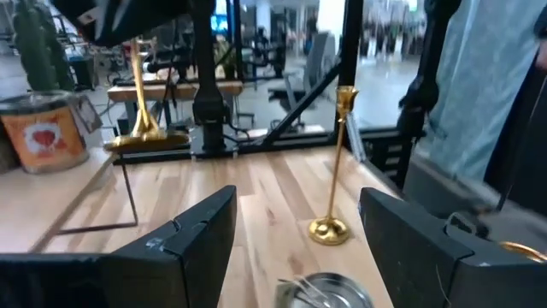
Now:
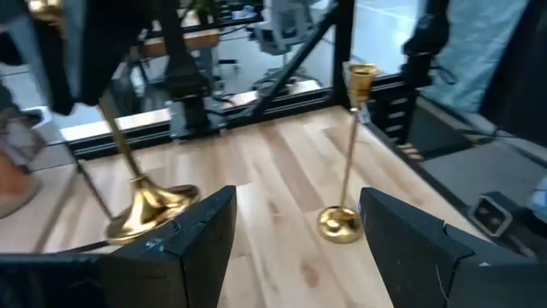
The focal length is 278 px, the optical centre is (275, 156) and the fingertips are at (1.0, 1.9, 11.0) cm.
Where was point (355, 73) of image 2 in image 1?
[341, 90]
